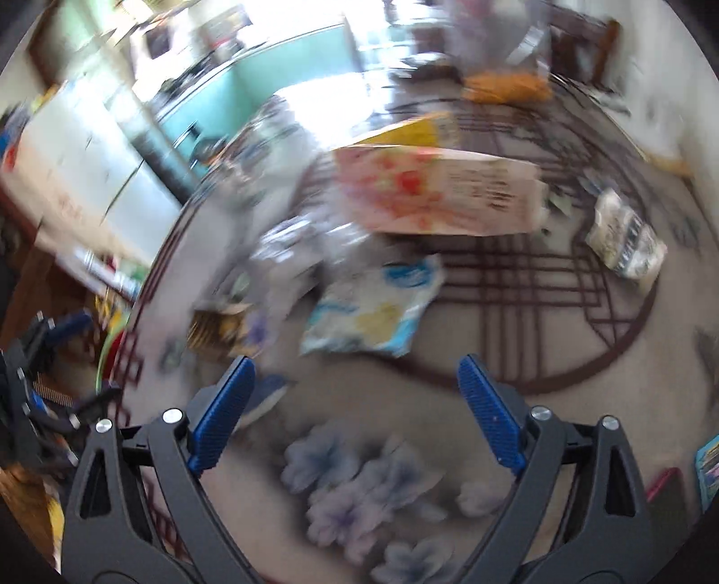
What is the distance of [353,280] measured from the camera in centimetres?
22.3

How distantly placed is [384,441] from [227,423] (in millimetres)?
120

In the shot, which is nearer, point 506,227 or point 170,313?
point 506,227

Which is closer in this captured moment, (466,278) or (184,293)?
(466,278)

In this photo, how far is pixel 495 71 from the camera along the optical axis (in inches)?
11.97

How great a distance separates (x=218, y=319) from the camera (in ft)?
0.745

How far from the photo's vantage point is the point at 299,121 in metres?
0.433

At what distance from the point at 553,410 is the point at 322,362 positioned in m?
0.177

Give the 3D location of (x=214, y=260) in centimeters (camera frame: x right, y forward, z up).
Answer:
(-16.9, 29.4, 2.5)

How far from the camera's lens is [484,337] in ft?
0.596

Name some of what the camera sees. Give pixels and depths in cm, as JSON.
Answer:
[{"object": "blue-and-white wrapper", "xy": [373, 310], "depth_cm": 19.8}]

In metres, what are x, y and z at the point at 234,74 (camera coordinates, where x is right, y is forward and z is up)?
(-1.192, 1.912, 2.001)

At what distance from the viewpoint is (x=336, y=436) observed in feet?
0.564

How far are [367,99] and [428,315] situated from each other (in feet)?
1.370

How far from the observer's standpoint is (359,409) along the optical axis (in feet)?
0.587

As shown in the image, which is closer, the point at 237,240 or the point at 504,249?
the point at 504,249

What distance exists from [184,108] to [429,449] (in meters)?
2.412

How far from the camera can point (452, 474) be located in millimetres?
140
